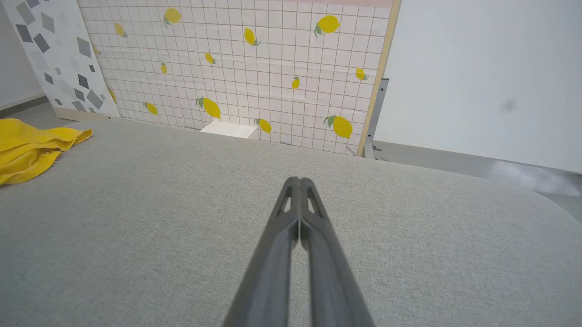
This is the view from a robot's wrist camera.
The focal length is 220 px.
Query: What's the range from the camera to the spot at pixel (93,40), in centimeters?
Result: 97.3 cm
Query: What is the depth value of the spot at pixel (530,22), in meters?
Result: 0.727 m
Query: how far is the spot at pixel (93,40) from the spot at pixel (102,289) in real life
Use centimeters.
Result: 125.0 cm
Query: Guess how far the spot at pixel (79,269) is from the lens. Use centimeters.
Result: 22.1 cm
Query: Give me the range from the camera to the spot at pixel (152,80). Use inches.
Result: 40.0 in
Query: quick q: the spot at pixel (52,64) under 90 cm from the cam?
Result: no
